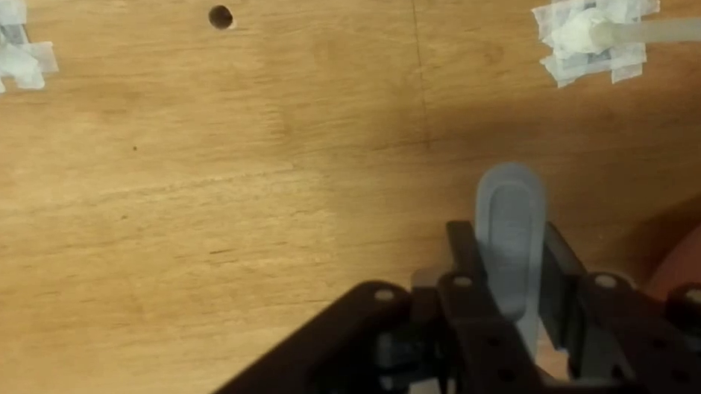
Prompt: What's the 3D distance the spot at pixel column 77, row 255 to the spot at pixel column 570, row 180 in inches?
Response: 9.6 in.

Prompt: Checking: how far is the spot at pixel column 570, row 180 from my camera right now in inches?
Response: 9.6 in.

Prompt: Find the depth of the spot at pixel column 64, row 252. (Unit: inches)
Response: 11.4 in.

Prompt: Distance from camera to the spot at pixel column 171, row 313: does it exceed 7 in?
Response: Yes.

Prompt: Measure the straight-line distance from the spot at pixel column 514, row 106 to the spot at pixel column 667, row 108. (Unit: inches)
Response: 2.6 in.

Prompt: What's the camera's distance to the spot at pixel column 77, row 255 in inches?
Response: 11.4 in.

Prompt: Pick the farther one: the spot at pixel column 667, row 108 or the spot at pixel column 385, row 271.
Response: The spot at pixel column 385, row 271.

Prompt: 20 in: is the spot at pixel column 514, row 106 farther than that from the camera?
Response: No.

